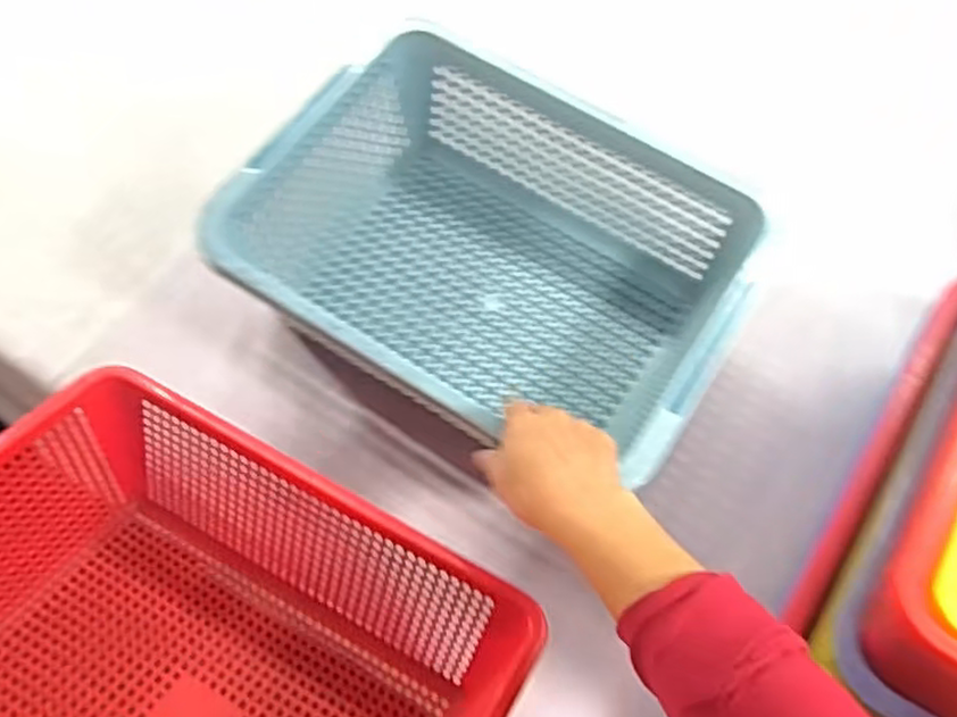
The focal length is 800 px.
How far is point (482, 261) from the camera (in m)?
0.609
